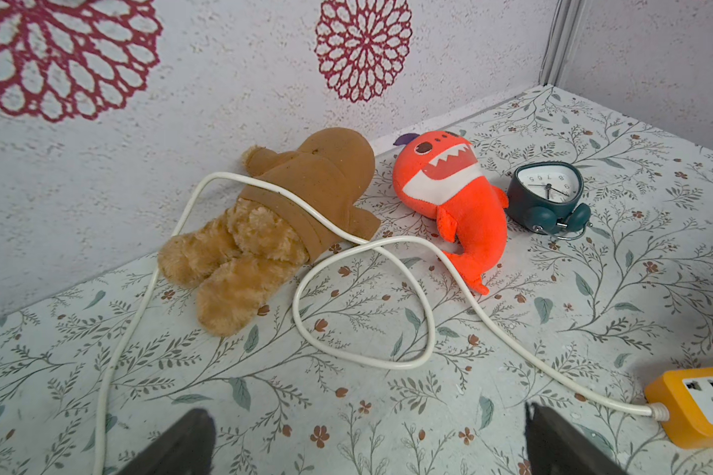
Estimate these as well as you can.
> Where's the brown plush toy seen at (287, 219) relative to the claw, left or right?
Left, no doubt.
> Left/right offset of the orange shark toy seen at (463, 204) with respect to the end effector?
Just about 10.0 centimetres to the right.
